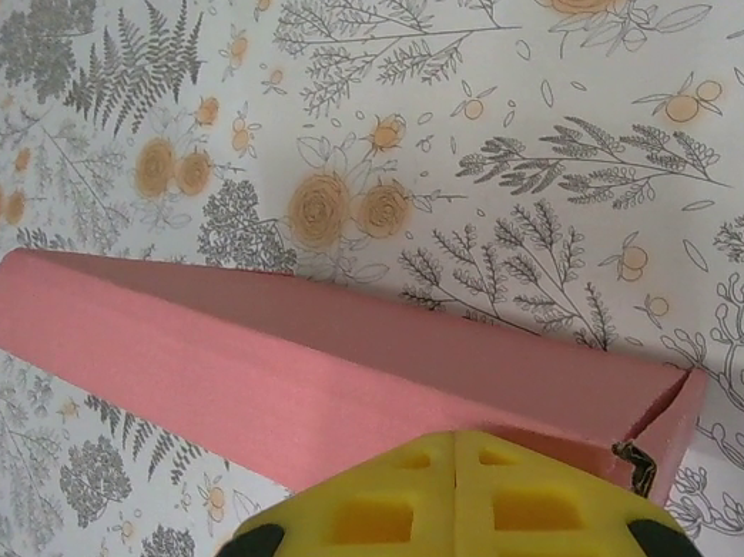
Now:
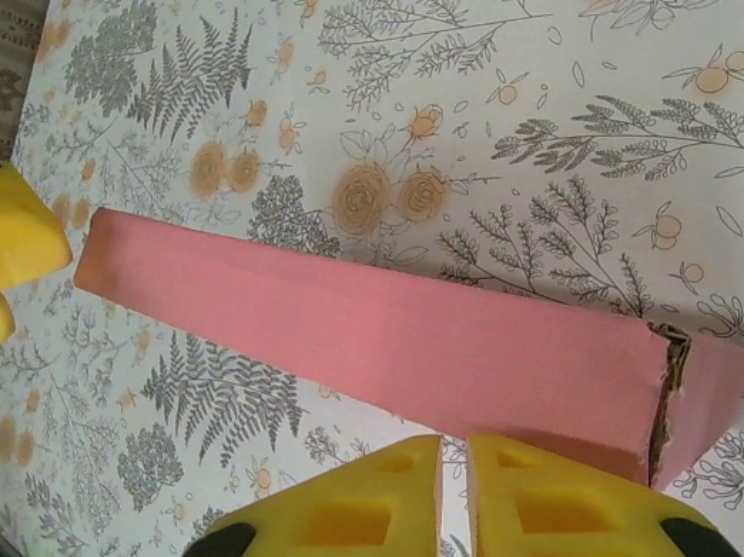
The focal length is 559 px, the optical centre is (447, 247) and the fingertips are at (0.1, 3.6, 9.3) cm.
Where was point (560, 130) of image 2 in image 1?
[528, 150]
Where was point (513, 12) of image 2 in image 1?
[481, 21]
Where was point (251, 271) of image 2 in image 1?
[185, 341]
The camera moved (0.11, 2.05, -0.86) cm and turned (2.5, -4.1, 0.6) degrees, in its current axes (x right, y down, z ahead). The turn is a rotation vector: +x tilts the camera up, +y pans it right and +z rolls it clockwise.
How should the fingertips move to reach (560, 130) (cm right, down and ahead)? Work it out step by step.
Same point in image 1: (528, 150)
Lens distortion: small
Corrected for the turn = (528, 150) rotated by (-2.5, 4.1, -0.6) degrees = (568, 173)
Shift in y = 173 − 130 = 43 px
Pixels from centre = 173 − 247 = -74 px
Depth = (focal length × move down − pixels from centre × move ahead) ÷ shift = (559 × 2.05 − (-74) × (-0.86)) ÷ 43 = (1145.95 − 63.64) ÷ 43 = 1082.31 ÷ 43 = 25.2 cm
Right of the camera = (x − centre x) × depth ÷ focal length = (560 − 447) × 25.2 ÷ 559 = 5.1 cm
Down from the camera = (y − centre y) × depth ÷ focal length = (130 − 247) × 25.2 ÷ 559 = -5.3 cm
From the fingertips = (right, down, depth) − fingertips = (5.1, -5.3, 25.2) − (0.1, 3.6, 9.3) = (5.0, -8.9, 15.9) cm
If I closed now, would that point be between the fingertips? no
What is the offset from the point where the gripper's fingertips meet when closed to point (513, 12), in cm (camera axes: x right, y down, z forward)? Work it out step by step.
Same point in image 1: (481, 21)
Lens distortion: small
Corrected for the turn = (481, 21) rotated by (-2.5, 4.1, -0.6) degrees = (518, 47)
Shift in y = 47 − 12 = 35 px
Pixels from centre = 47 − 247 = -200 px
Depth = (focal length × move down − pixels from centre × move ahead) ÷ shift = (559 × 2.05 − (-200) × (-0.86)) ÷ 35 = (1145.95 − 172) ÷ 35 = 973.95 ÷ 35 = 27.8 cm
Right of the camera = (x − centre x) × depth ÷ focal length = (513 − 447) × 27.8 ÷ 559 = 3.3 cm
Down from the camera = (y − centre y) × depth ÷ focal length = (12 − 247) × 27.8 ÷ 559 = -11.7 cm
From the fingertips = (right, down, depth) − fingertips = (3.3, -11.7, 27.8) − (0.1, 3.6, 9.3) = (3.2, -15.3, 18.5) cm
If I closed now, would that point be between the fingertips? no
